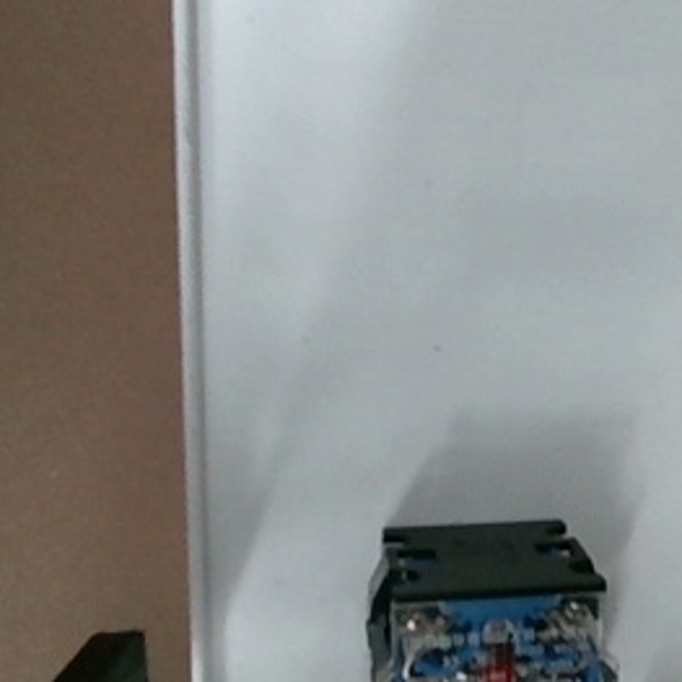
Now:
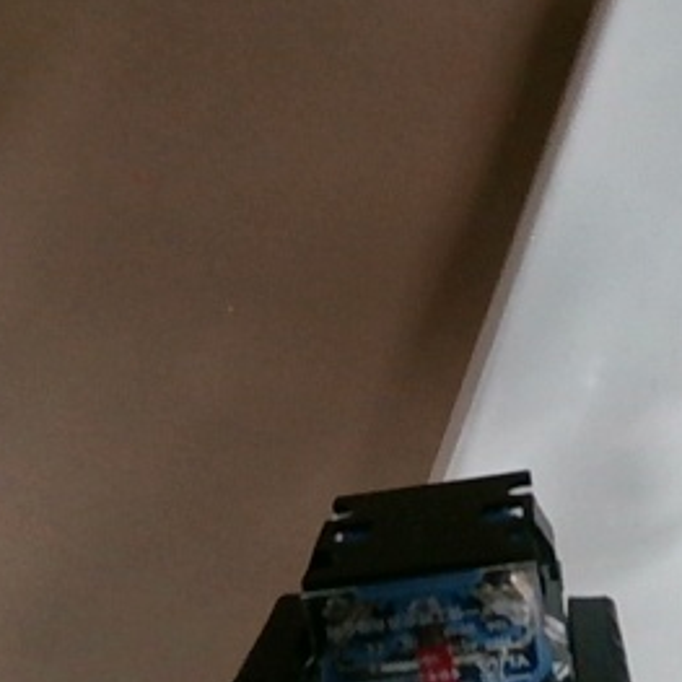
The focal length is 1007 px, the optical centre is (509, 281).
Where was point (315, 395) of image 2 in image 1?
[177, 554]
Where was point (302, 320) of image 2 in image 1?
[133, 471]
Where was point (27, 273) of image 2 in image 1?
out of view
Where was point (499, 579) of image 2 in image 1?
moved
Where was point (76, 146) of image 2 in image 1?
out of view
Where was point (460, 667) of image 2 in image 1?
moved
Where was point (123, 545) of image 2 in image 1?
out of view
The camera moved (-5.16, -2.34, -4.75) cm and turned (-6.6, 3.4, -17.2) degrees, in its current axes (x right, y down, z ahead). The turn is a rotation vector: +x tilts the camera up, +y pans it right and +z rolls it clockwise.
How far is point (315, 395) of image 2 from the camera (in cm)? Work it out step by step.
Match in image 1: (177, 554)
Lens distortion: small
Corrected for the turn = (177, 554) rotated by (6.6, -3.4, 17.2) degrees = (67, 321)
Disparity in x = 67 - 315 = -248 px
Pixels from centre = 67 - 509 = -442 px
Depth = (focal length * move right - pixels from centre * move ahead) / disparity = (1007 * (-5.16) - (-442) * (-4.75)) / (-248) = (-5196.12 - 2099.5) / (-248) = -7295.62 / (-248) = 29.4 cm
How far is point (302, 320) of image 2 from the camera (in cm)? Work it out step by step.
Match in image 1: (133, 471)
Lens distortion: small
Corrected for the turn = (133, 471) rotated by (6.6, -3.4, 17.2) degrees = (45, 228)
Disparity in x = 45 - 302 = -257 px
Pixels from centre = 45 - 509 = -464 px
Depth = (focal length * move right - pixels from centre * move ahead) / disparity = (1007 * (-5.16) - (-464) * (-4.75)) / (-257) = (-5196.12 - 2204) / (-257) = -7400.12 / (-257) = 28.8 cm
